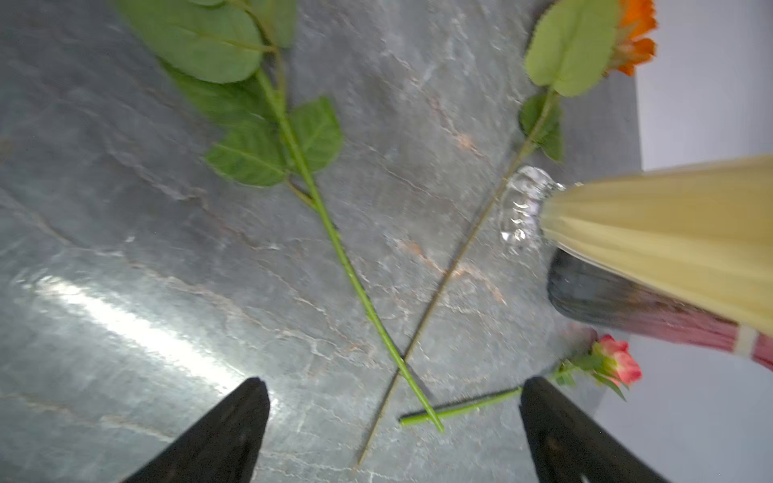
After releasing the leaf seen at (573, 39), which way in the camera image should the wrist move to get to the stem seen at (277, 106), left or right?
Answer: left
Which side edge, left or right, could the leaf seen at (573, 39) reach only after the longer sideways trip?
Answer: left
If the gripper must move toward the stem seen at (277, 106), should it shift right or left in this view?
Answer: left
